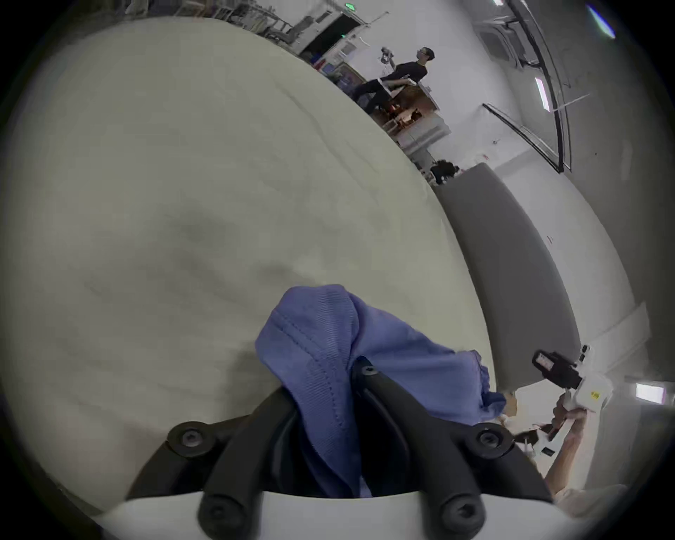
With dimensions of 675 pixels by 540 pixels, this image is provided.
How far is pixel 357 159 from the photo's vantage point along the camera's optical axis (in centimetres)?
38.2

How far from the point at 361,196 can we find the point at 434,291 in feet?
0.82

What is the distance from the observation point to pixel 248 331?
0.397 feet

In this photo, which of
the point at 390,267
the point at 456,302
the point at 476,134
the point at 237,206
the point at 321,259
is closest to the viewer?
the point at 237,206

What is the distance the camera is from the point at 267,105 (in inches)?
9.12

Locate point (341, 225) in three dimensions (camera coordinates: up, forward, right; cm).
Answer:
(5.5, 23.8, 0.5)

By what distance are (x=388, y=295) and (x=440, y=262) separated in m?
0.37

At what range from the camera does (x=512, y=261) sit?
32.29 inches

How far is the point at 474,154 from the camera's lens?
232.30 inches

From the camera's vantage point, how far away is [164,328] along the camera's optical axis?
0.09m

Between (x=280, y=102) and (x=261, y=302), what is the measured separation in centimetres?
34.9

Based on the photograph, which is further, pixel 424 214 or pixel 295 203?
pixel 424 214

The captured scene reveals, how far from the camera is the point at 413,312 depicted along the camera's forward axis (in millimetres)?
287

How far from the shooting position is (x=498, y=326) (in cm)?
78.7

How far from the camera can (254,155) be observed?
7.03 inches

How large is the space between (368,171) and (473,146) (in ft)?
28.76

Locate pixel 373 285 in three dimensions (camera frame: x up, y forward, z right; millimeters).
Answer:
(-18, 237, 43)

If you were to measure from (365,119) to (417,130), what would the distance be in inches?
250.35

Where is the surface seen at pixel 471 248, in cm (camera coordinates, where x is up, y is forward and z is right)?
(14.1, 105.0, 81.8)

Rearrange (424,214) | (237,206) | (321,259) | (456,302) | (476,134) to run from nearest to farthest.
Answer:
(237,206) → (321,259) → (456,302) → (424,214) → (476,134)

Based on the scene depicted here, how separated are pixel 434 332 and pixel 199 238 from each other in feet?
1.19

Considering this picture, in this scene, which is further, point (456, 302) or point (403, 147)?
point (403, 147)

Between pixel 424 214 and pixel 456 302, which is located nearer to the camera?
pixel 456 302
